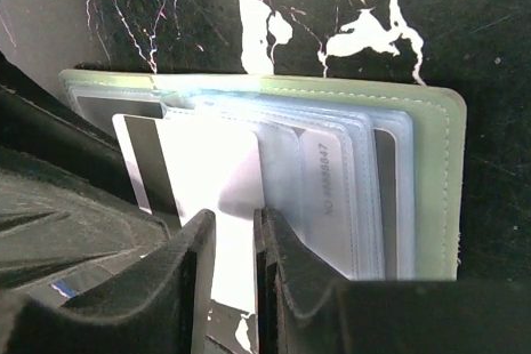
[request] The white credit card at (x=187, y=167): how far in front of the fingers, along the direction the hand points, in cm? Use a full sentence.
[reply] Looking down the gripper's axis, the fingertips are behind the white credit card at (x=187, y=167) by 1.5 cm.
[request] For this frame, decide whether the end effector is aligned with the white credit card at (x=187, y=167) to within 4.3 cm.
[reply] yep
